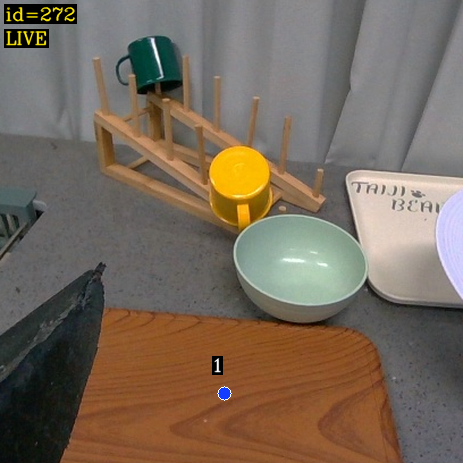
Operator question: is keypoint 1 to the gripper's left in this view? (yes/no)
yes
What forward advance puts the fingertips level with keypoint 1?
6.9 inches
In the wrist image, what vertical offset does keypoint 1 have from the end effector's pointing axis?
down by 10.4 inches
